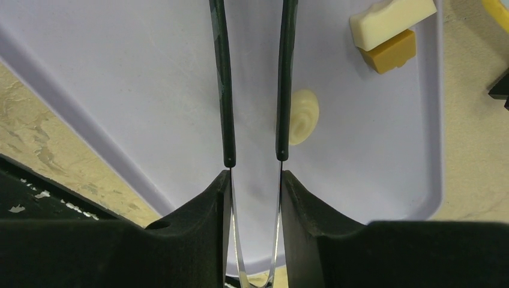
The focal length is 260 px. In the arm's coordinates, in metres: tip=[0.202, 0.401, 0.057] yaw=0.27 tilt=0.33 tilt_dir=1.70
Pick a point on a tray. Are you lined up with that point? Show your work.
Tray: pixel (111, 58)
Where the gripper would land: (254, 138)
Error right in the image ≈ -0.081 m
Error up in the image ≈ 0.057 m
Image right, in the arm's axes = (cos(yaw), sin(yaw)) = (cos(0.27), sin(0.27)) = (0.964, 0.267)
Image up, in the arm's axes = (-sin(yaw), cos(yaw)) = (-0.267, 0.964)
Move = error right × image right + error up × image up = -0.081 × (0.964, 0.267) + 0.057 × (-0.267, 0.964) = (-0.093, 0.033) m
Target = tip + move = (0.202, 0.401) + (-0.093, 0.033) = (0.109, 0.434) m
Length of the move = √((-0.093)² + 0.033²) = 0.099 m
Lined up (within 0.02 m)? 0.099 ≥ 0.02, so no
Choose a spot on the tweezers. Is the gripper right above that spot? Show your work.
Tweezers: pixel (218, 15)
Where the gripper would land: (254, 138)
Error right in the image ≈ -0.015 m
Error up in the image ≈ 0.082 m
Image right, in the arm's axes = (cos(yaw), sin(yaw)) = (cos(0.27), sin(0.27)) = (0.964, 0.267)
Image up, in the arm's axes = (-sin(yaw), cos(yaw)) = (-0.267, 0.964)
Move = error right × image right + error up × image up = -0.015 × (0.964, 0.267) + 0.082 × (-0.267, 0.964) = (-0.036, 0.075) m
Target = tip + move = (0.202, 0.401) + (-0.036, 0.075) = (0.166, 0.476) m
Length of the move = √((-0.036)² + 0.075²) = 0.083 m
Lined up (within 0.02 m)? 0.083 ≥ 0.02, so no
